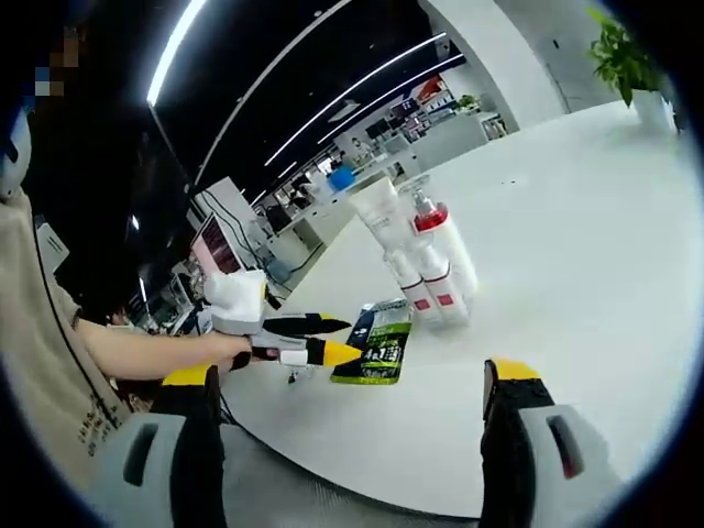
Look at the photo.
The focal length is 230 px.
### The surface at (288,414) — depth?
Around 288 mm

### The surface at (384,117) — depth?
Around 4384 mm

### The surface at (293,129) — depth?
Around 4226 mm

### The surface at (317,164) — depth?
Around 5216 mm

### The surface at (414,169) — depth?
Around 2195 mm

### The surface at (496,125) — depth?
Around 1837 mm

